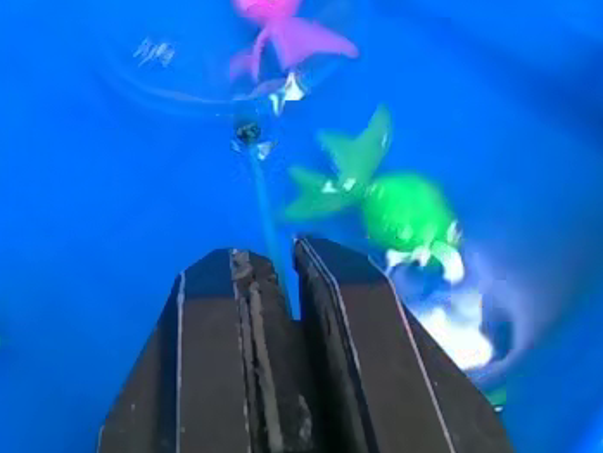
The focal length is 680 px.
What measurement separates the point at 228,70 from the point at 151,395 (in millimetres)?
118

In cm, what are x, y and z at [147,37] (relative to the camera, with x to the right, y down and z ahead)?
(-4.1, -5.0, 17.6)

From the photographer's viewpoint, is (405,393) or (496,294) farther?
(496,294)

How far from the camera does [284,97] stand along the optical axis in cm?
16.5

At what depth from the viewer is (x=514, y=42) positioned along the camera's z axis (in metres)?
0.163

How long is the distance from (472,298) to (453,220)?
0.017 m

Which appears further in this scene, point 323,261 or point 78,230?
point 78,230

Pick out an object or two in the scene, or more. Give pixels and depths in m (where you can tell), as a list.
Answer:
- green fish (403, 208): 0.148 m
- net (260, 197)

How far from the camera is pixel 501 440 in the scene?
0.063 m

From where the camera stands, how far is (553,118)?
160mm

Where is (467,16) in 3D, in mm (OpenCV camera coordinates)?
(40, -51, 166)

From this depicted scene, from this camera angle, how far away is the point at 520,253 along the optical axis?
0.497 feet

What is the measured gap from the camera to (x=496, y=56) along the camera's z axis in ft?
0.537

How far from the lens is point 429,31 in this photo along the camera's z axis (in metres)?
0.168

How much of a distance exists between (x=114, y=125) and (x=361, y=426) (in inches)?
5.02

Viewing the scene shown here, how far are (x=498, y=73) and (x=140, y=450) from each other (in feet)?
0.435

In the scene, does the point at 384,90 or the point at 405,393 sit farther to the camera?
the point at 384,90

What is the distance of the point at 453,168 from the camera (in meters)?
0.159
